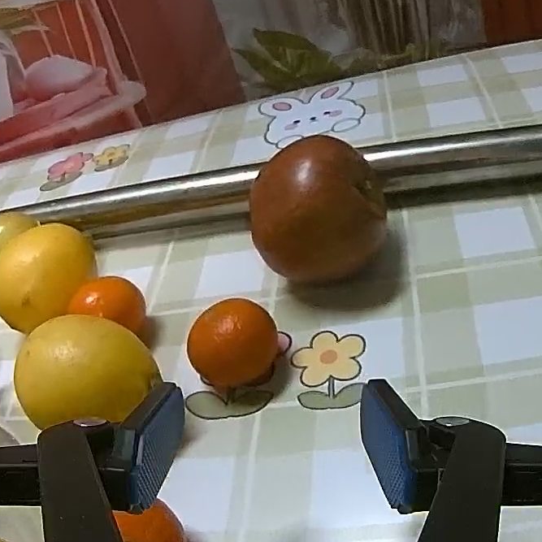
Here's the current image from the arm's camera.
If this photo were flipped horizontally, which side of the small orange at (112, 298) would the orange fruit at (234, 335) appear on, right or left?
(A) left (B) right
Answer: (A) left
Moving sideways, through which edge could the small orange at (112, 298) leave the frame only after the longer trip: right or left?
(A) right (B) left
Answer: (A) right
